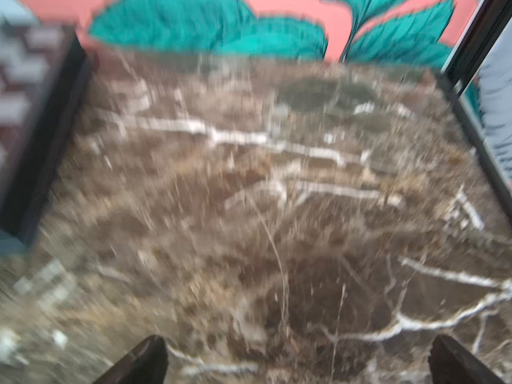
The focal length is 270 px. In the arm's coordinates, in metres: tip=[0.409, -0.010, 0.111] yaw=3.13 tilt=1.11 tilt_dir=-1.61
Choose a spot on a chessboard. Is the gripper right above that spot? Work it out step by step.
Chessboard: at (4, 78)
Where the gripper would land: (286, 377)
Offset right in the image ≈ -0.272 m
Offset up in the image ≈ 0.209 m
Image right, in the arm's axes = (cos(yaw), sin(yaw)) = (cos(3.13), sin(3.13)) = (-1.000, 0.012)
Image up, in the arm's axes = (-sin(yaw), cos(yaw)) = (-0.012, -1.000)
Move = offset right × image right + offset up × image up = -0.272 × (-1.000, 0.012) + 0.209 × (-0.012, -1.000) = (0.269, -0.212) m
Target = tip + move = (0.409, -0.010) + (0.269, -0.212) = (0.678, -0.222) m
Distance to move = √(0.269² + (-0.212)²) = 0.342 m
Lined up (within 0.02 m)? 0.342 ≥ 0.02, so no
